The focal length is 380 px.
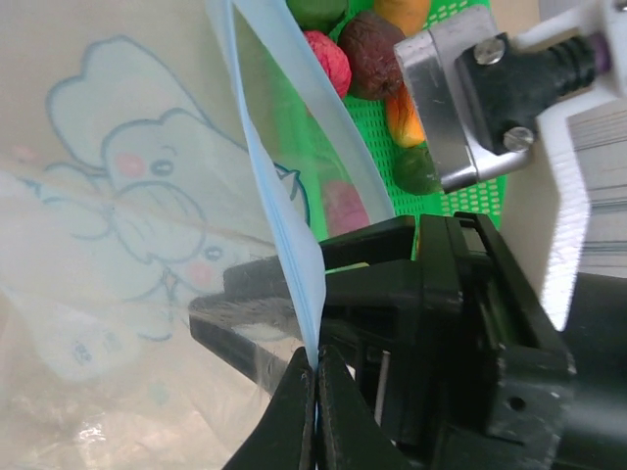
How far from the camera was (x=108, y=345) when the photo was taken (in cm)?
27.4

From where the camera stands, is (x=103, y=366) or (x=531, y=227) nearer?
(x=531, y=227)

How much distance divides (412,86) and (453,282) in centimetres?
5.2

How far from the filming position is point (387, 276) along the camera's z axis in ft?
0.364

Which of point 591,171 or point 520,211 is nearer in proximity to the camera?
point 520,211

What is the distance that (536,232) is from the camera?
9.9 cm

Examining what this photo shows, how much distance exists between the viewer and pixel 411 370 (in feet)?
0.347

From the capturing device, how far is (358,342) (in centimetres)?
11.4

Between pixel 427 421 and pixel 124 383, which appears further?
pixel 124 383

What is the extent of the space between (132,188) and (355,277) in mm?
232

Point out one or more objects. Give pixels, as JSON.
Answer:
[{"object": "zipper", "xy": [294, 264]}]

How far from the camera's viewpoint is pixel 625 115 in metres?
0.616

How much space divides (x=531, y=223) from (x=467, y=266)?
0.070 feet

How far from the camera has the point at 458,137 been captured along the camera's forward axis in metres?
0.095

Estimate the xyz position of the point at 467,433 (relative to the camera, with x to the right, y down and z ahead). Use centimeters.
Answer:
(3.5, 4.4, 8.3)

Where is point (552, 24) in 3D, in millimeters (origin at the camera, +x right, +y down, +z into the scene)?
(50, -42, 77)

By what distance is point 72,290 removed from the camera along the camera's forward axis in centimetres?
26.2
